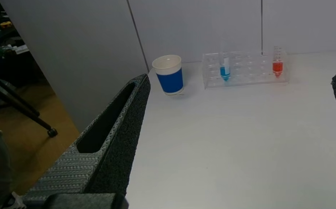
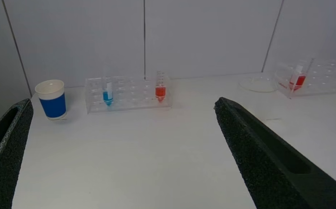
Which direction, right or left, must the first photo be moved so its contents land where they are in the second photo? Left.
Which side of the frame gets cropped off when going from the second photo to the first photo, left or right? Right.
